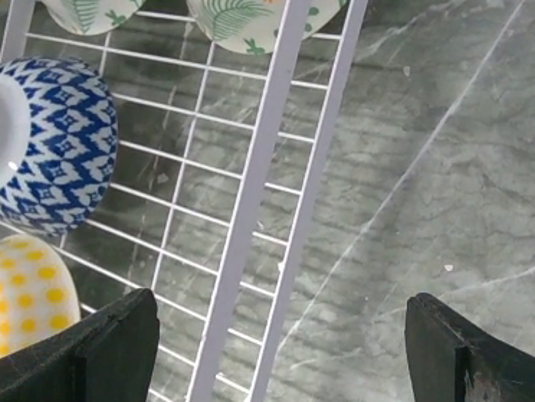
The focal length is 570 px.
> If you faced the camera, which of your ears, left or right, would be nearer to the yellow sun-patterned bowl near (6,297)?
right
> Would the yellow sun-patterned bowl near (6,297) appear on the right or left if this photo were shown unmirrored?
left
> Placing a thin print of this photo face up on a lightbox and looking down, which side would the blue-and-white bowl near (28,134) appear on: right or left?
left
